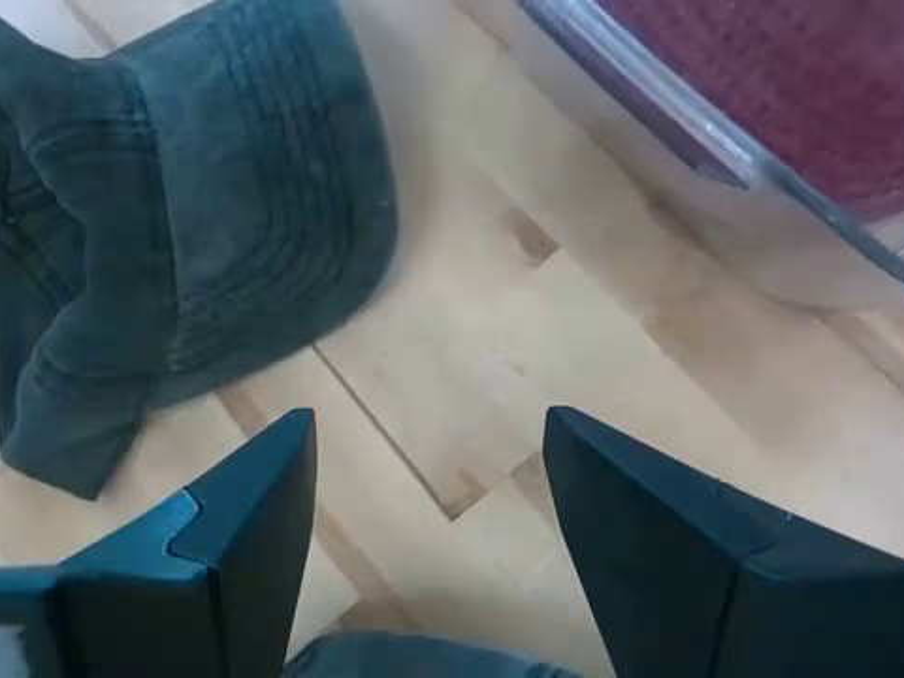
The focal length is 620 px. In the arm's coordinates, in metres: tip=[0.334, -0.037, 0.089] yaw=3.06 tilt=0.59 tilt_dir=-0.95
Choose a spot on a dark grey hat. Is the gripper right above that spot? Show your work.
Dark grey hat: at (162, 208)
Where the gripper would land: (538, 420)
Gap right in the picture ≈ -0.106 m
Gap up in the picture ≈ 0.067 m
Picture right, in the arm's axes = (cos(yaw), sin(yaw)) = (cos(3.06), sin(3.06)) = (-0.997, 0.082)
Picture up, in the arm's axes = (-sin(yaw), cos(yaw)) = (-0.082, -0.997)
Move = gap right * picture right + gap up * picture up = -0.106 * (-0.997, 0.082) + 0.067 * (-0.082, -0.997) = (0.100, -0.075) m
Goal = tip + move = (0.334, -0.037) + (0.100, -0.075) = (0.434, -0.112) m
Length of the move = sqrt(0.100^2 + (-0.075)^2) = 0.125 m
Lined up (within 0.02 m)? 0.125 >= 0.02, so no
